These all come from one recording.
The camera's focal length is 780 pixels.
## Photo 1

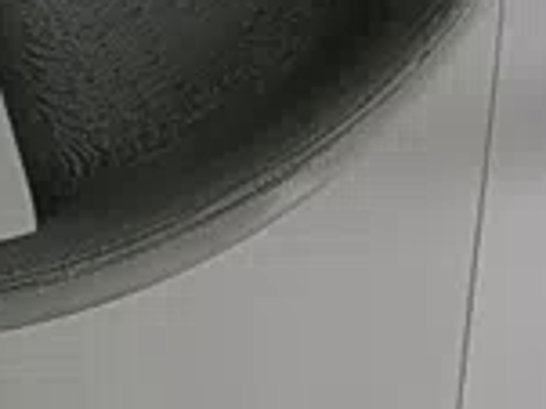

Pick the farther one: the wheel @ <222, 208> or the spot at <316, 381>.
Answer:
the spot at <316, 381>
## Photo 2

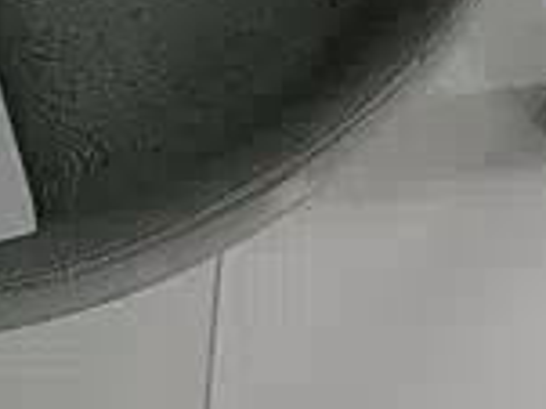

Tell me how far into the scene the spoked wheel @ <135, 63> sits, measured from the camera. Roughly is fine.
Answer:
15cm
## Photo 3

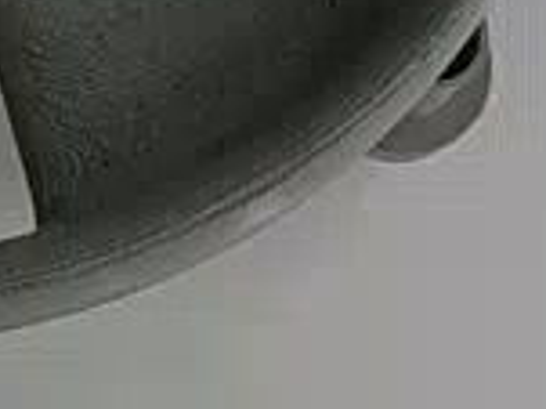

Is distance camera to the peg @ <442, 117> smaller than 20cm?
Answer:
nope
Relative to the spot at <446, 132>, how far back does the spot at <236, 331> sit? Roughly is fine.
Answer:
6cm
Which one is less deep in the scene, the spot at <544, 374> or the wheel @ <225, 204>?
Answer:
the wheel @ <225, 204>
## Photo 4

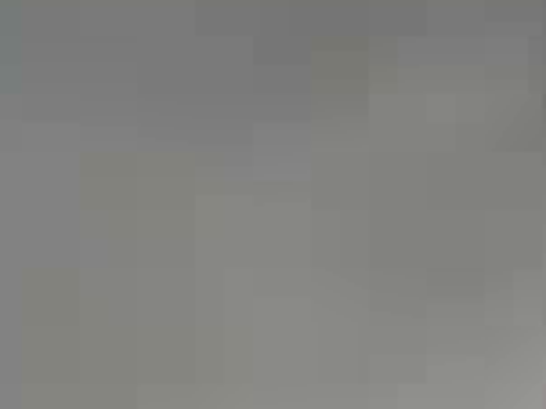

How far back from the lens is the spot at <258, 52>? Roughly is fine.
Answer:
48cm
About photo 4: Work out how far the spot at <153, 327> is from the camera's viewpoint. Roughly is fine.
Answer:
48cm
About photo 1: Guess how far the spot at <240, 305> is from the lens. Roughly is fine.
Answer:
45cm
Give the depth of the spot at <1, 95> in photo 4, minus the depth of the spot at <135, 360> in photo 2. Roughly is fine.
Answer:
9cm
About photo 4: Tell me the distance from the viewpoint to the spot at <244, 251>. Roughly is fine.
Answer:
48cm
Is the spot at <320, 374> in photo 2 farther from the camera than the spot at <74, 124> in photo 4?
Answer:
nope
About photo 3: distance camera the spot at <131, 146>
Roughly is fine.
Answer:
15cm
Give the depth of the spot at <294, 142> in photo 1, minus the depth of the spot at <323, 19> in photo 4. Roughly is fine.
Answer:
-35cm
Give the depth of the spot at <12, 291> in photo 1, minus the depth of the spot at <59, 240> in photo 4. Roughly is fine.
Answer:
-37cm
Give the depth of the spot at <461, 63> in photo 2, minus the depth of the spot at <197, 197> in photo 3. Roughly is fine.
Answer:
32cm
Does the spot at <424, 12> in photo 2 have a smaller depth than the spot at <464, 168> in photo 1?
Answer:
yep
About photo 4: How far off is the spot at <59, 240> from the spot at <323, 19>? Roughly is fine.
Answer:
21cm
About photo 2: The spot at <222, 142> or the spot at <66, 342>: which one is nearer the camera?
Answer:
the spot at <222, 142>
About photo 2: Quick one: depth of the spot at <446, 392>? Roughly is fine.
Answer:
42cm
